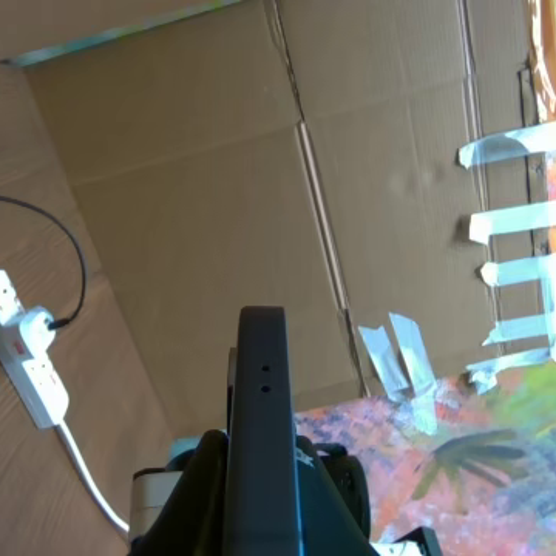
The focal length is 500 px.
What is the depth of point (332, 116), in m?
0.882
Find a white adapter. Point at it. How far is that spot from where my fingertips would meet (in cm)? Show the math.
Where the fingertips would meet: at (260, 456), depth ≈ 9.5 cm
White adapter: at (14, 326), depth ≈ 57.1 cm
Ahead = object depth − fingertip depth = 57.1 − 9.5 = 47.6 cm
Right of the fingertips ≈ -28.6 cm
Down from the fingertips ≈ 2.1 cm
Distance = √(ahead² + right² + down²) = √(47.6² + (-28.6)² + 2.1²) = 55.6 cm
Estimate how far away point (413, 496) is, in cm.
121.0
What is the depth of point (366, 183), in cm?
92.5
